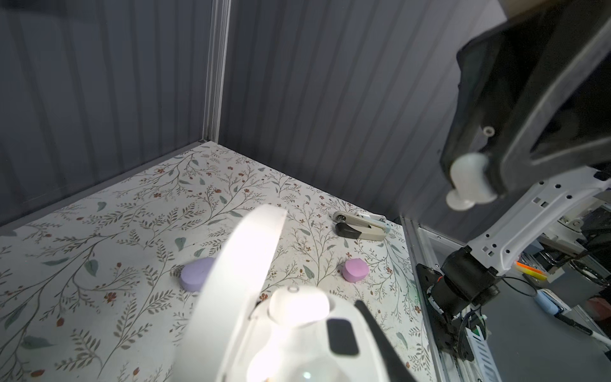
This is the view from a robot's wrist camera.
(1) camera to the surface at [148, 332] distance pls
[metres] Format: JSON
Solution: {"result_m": 0.284}
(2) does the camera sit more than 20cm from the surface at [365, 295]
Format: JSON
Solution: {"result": true}
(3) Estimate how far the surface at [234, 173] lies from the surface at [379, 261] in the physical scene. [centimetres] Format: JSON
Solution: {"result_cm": 45.8}
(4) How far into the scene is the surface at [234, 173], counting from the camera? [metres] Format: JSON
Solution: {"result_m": 0.631}
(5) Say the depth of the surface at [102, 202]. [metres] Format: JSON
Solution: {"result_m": 0.412}
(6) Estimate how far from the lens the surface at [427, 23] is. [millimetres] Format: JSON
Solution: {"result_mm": 518}
